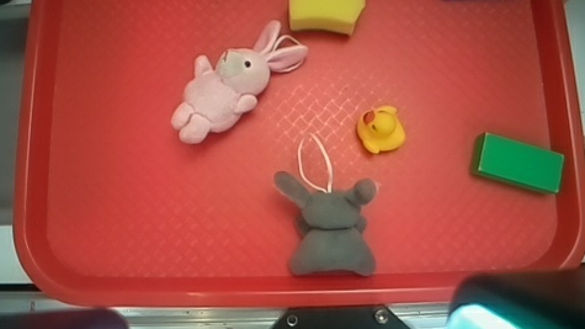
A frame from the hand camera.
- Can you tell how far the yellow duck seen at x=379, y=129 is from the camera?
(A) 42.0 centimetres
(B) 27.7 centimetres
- (B) 27.7 centimetres
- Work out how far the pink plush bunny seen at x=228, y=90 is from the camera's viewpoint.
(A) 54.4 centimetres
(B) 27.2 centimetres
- (B) 27.2 centimetres
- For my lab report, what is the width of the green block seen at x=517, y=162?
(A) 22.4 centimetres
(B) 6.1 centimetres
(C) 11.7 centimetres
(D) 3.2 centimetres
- (D) 3.2 centimetres
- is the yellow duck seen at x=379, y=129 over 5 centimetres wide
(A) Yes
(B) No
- (B) No
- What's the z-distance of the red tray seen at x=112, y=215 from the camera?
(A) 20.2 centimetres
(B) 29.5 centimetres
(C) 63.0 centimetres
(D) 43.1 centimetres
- (B) 29.5 centimetres
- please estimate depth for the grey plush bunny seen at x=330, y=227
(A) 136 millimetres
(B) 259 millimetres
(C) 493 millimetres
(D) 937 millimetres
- (B) 259 millimetres
